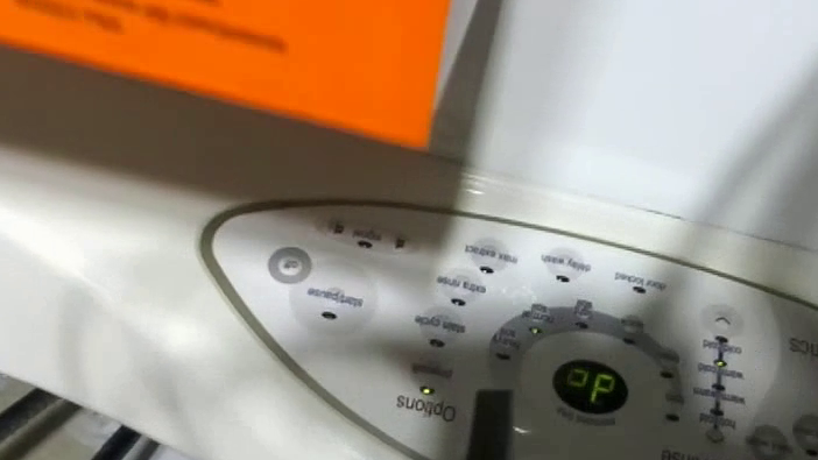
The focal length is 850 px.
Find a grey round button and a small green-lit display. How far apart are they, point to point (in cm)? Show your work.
Grey round button: pixel (288, 264), depth: about 38.1 cm
Small green-lit display: pixel (591, 386), depth: about 38.3 cm
Offset across the image: about 14.6 cm
Depth offset = 38.3 - 38.1 = 0.2 cm
Total distance = sqrt(offset across the image^2 + depth offset^2) = sqrt(14.6^2 + 0.2^2) = 14.6 cm
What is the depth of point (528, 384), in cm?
37.7
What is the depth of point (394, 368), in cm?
37.1
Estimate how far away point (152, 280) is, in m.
0.365
